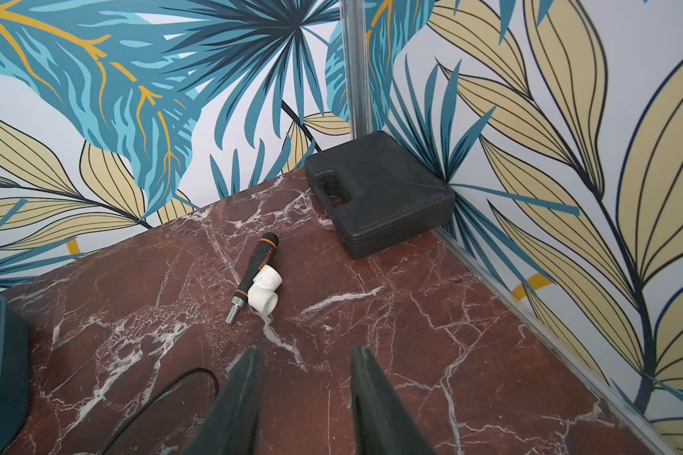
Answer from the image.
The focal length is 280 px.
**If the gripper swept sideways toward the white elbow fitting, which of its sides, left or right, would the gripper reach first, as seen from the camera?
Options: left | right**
right

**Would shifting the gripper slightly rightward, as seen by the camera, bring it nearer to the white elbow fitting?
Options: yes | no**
no

